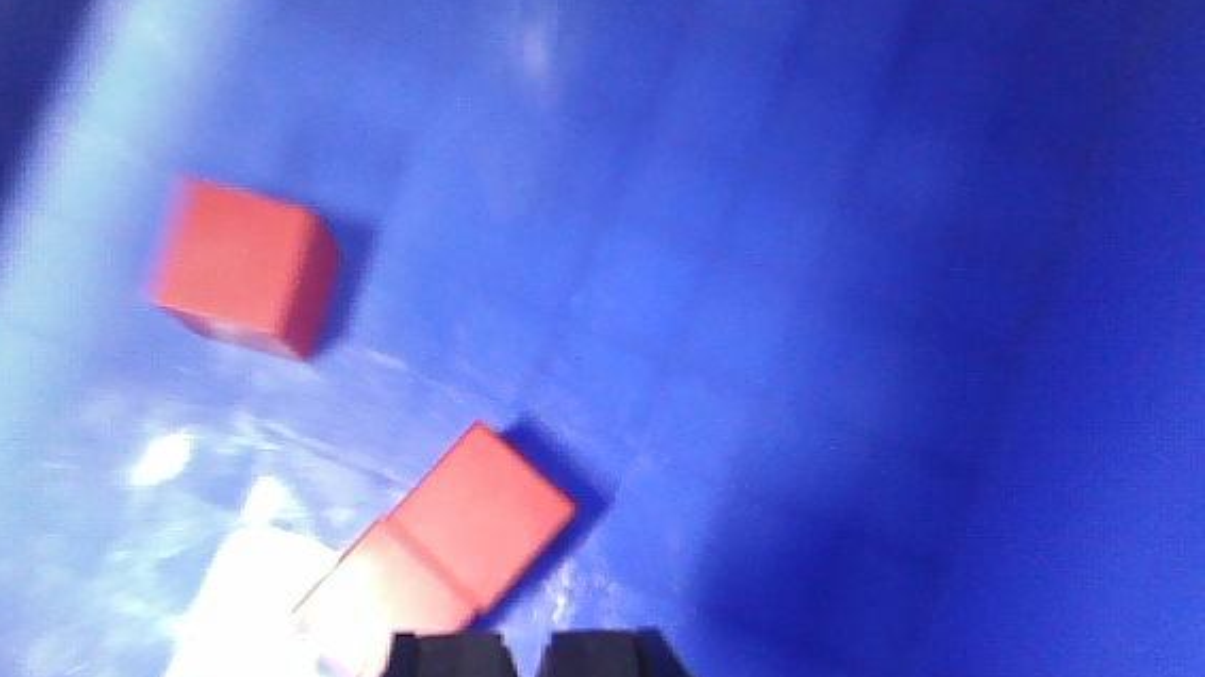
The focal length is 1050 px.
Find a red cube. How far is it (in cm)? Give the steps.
Location: (248, 271)
Edges: (165, 247), (330, 290)
Apparent size = sqrt((330 - 165)^2 + (290 - 247)^2) = 171 px
Real size: about 4.8 cm
Depth = focal length * real size / apparent size = 1050 * 4.8 / 171 = 29.5 cm
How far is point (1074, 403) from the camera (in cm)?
26.8
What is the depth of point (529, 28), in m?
0.352
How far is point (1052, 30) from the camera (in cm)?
34.6
